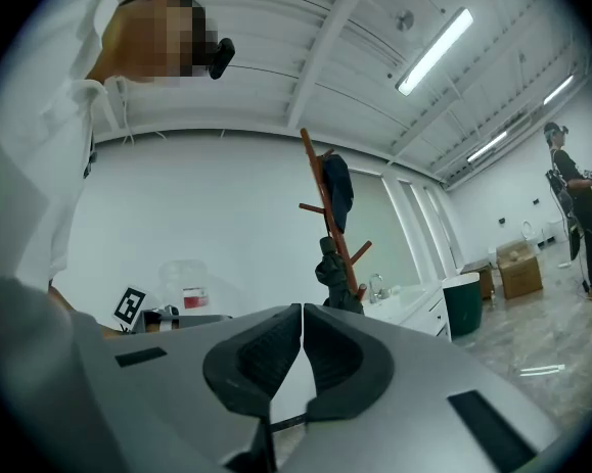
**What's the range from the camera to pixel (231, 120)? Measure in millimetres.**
1306 millimetres

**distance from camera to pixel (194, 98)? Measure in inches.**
41.8 inches

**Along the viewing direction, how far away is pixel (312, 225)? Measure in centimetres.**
140.3 centimetres

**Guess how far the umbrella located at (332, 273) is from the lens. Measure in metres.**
0.381 metres

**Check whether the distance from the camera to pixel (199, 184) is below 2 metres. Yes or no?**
yes

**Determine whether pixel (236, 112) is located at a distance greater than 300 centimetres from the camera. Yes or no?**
no

